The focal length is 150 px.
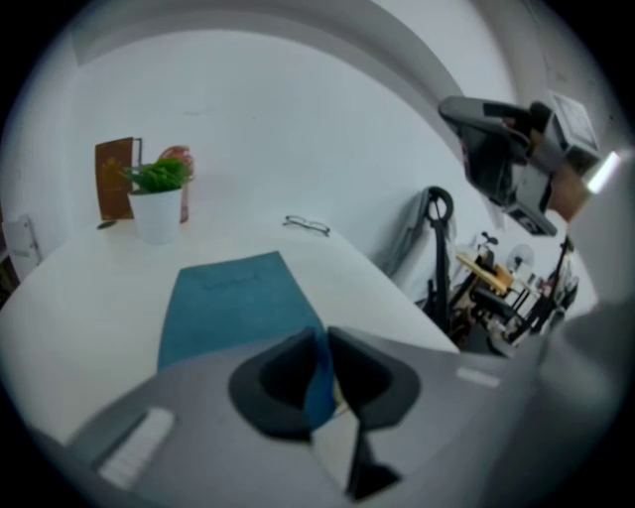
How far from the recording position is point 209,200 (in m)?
0.36

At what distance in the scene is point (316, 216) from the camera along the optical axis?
0.51 m

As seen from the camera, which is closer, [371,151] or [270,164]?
[270,164]

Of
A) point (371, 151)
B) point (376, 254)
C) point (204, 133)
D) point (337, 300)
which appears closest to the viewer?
point (337, 300)

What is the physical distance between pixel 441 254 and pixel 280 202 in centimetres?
59.5

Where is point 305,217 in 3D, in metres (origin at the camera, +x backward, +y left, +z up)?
(-0.500, 0.049, 0.124)

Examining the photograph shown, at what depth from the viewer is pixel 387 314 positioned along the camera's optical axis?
22.4cm

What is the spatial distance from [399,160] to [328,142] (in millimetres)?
318

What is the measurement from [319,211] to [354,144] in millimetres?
260

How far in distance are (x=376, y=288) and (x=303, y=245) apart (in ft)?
0.64

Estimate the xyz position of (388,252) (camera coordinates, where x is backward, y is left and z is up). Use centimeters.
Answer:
(-76.3, -37.2, 0.8)

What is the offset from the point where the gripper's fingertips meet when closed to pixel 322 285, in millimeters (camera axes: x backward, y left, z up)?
(-145, 2, -1)

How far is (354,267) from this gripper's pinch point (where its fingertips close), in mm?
227

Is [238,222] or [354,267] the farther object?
[238,222]

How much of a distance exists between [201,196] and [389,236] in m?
0.78

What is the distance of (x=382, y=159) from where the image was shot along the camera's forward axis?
0.48m

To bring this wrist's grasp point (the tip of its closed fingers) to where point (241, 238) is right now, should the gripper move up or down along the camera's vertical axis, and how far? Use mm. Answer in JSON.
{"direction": "up", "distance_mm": 90}

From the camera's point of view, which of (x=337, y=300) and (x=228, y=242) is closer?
(x=337, y=300)

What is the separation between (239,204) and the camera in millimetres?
400

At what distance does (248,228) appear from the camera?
1.243 feet

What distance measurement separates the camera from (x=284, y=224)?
1.455 ft

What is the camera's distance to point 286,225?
442 millimetres

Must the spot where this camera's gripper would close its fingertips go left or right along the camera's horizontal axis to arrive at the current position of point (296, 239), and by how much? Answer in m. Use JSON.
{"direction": "left", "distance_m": 0.067}

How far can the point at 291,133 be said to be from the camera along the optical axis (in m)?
0.35

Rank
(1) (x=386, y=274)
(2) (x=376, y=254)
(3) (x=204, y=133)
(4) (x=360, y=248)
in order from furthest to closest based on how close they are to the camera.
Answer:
(1) (x=386, y=274), (2) (x=376, y=254), (4) (x=360, y=248), (3) (x=204, y=133)

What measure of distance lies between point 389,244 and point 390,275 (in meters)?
0.18

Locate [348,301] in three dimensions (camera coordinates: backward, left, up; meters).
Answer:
(-0.234, -0.048, -0.077)
